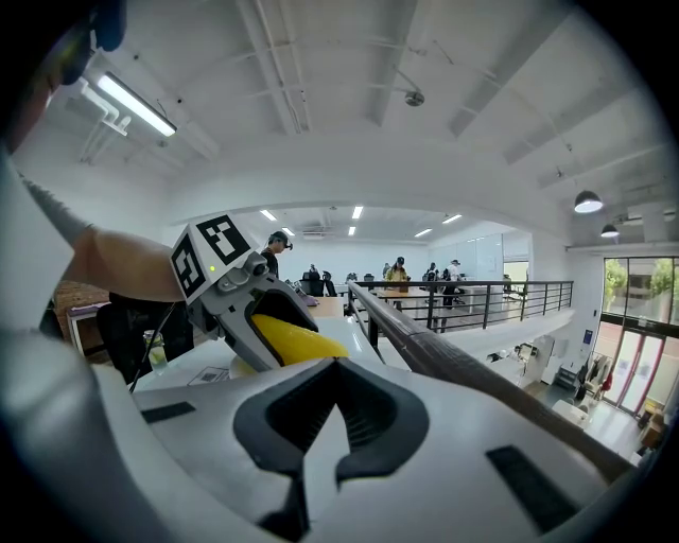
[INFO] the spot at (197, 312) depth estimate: 0.14 meters
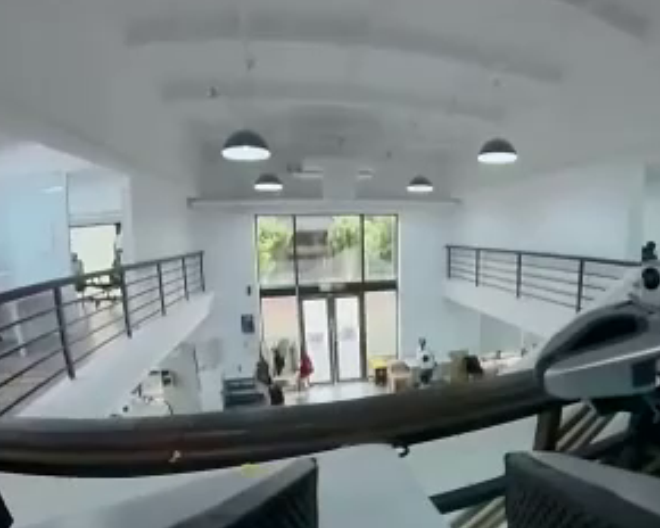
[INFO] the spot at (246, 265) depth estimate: 7.87 meters
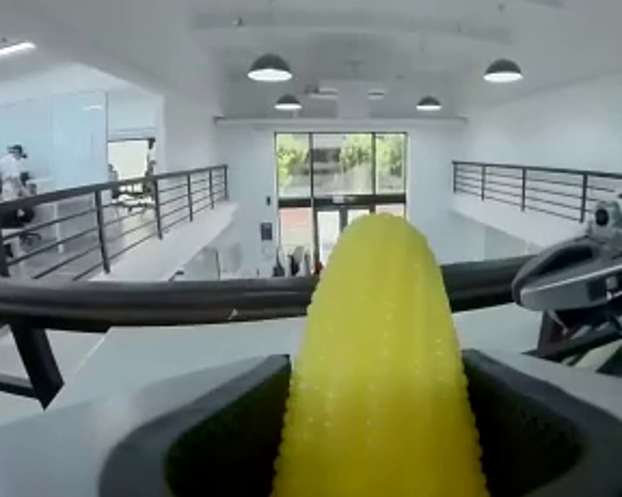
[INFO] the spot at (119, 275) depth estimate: 3.29 meters
